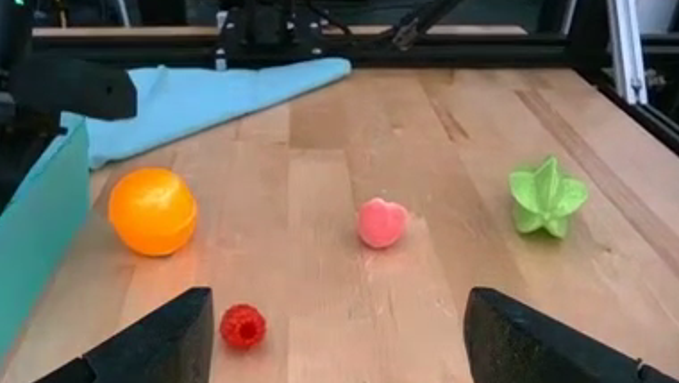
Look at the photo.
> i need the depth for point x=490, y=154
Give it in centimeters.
50.3
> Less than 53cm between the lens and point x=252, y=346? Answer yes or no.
Yes.
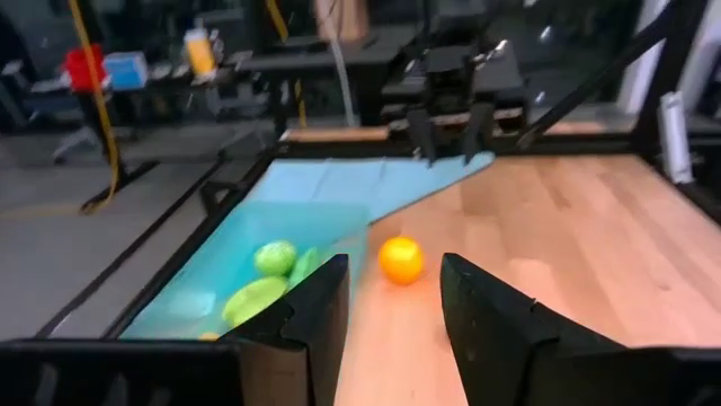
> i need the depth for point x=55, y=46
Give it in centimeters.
311.0
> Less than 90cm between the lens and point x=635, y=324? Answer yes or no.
Yes.
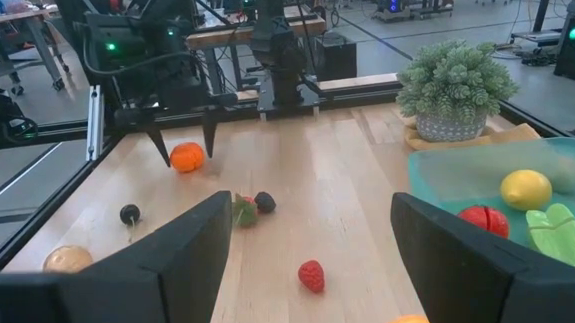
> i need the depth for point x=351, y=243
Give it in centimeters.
34.7
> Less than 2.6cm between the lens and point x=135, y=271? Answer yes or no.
No.
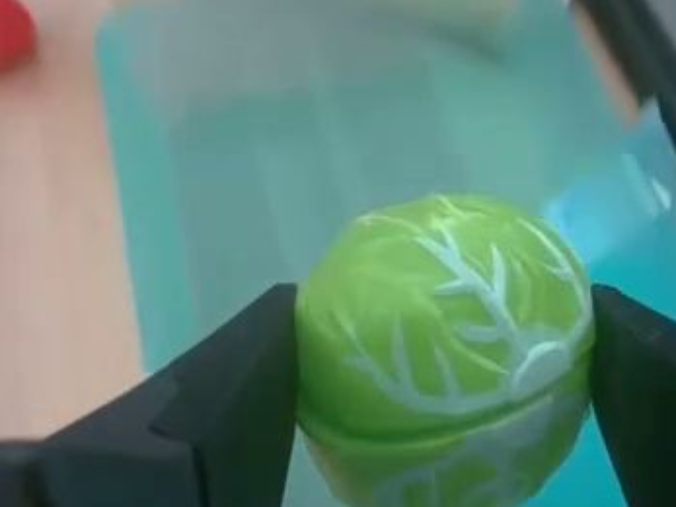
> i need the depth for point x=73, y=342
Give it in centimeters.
27.0
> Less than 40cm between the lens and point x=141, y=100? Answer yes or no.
Yes.
